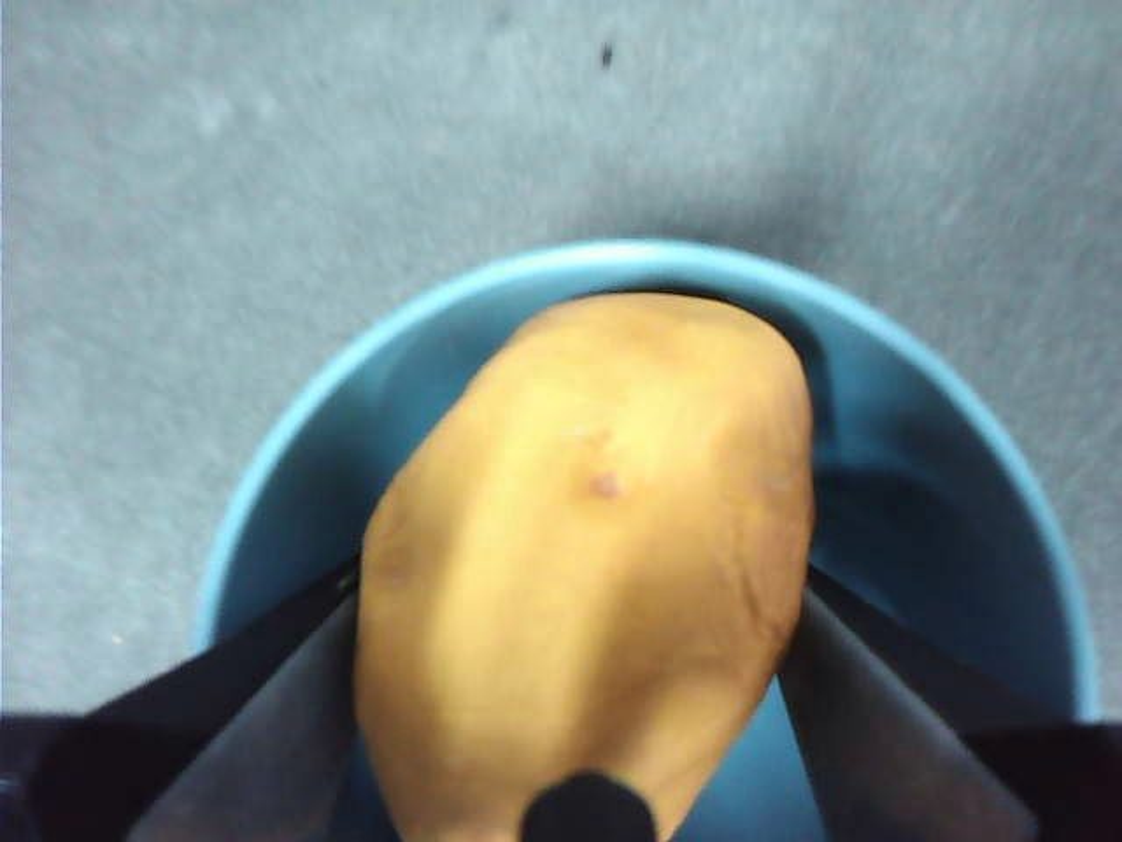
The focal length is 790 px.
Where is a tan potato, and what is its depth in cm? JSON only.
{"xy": [586, 548], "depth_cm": 8.7}
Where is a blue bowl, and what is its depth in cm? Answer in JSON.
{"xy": [937, 521], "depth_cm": 12.8}
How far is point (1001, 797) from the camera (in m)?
0.07
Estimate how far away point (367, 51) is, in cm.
17.7
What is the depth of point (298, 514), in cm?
11.9
